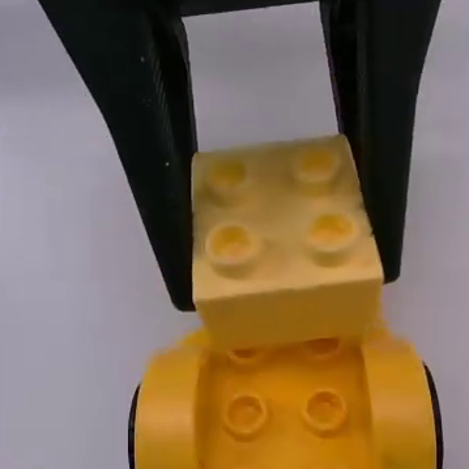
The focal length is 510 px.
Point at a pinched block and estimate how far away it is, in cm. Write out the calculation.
Pixel: (284, 212)
Opposite edges: (271, 143), (294, 342)
Size in pixels = √((294 − 271)² + (342 − 143)²) = 200 px
Real size ≈ 3.9 cm
Distance from the camera = focal length × real size ÷ size in pixels = 510 × 3.9 ÷ 200 = 9.9 cm
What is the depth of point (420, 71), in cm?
8.1
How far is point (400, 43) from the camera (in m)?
0.078
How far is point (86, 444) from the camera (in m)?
0.126
